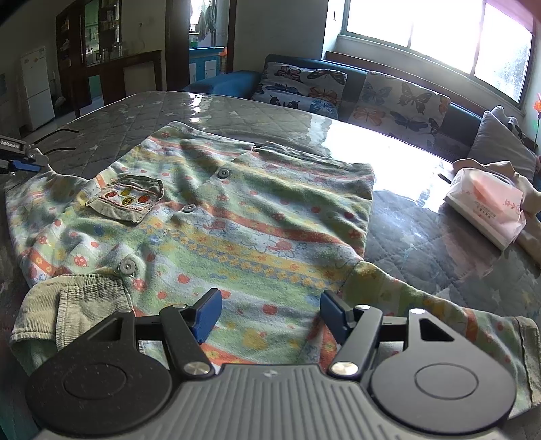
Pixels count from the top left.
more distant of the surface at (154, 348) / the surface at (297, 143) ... surface at (297, 143)
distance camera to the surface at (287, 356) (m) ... 0.14
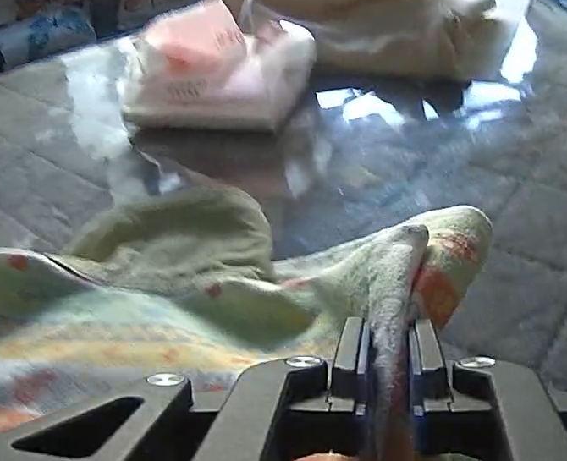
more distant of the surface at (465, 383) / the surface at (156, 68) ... surface at (156, 68)
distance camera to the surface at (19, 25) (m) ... 1.67
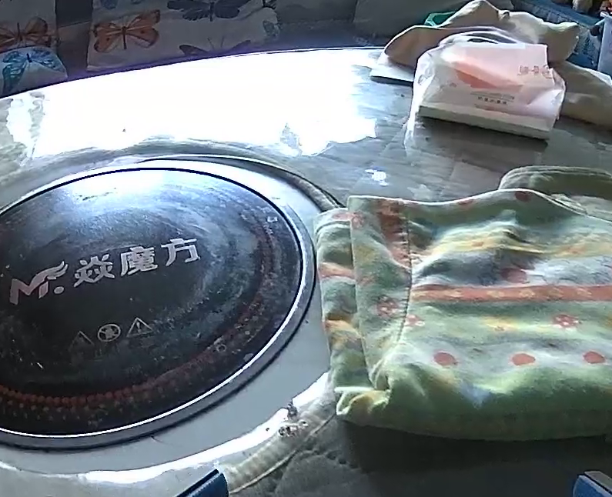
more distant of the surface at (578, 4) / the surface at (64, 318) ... surface at (578, 4)
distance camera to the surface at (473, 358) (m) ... 0.23
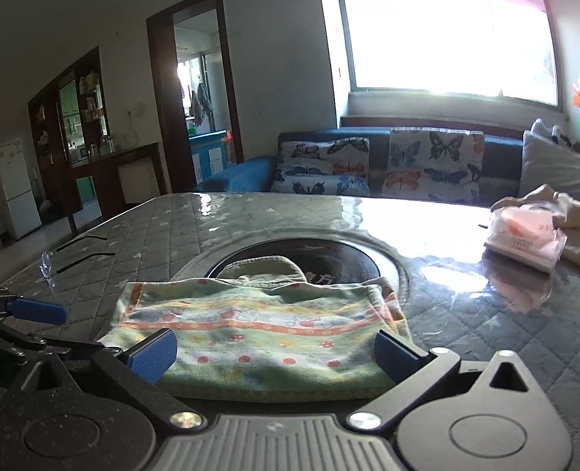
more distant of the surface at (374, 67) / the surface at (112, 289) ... surface at (374, 67)
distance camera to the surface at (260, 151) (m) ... 2.33
